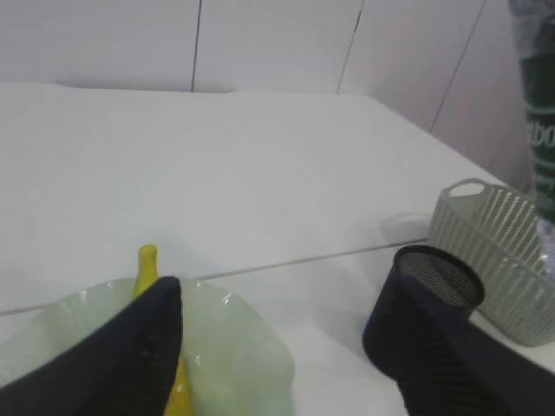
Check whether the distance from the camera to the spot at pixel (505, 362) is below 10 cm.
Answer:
Yes.
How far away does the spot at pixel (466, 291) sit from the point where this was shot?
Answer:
39.3 cm.
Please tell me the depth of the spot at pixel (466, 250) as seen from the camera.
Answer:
51.2 cm.
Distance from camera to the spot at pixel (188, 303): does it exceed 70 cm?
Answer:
No.
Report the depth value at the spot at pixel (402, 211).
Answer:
68.9 cm.
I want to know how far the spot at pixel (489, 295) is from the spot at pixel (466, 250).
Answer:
5.5 cm.
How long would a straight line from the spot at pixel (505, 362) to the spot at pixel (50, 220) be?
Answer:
53.3 cm.
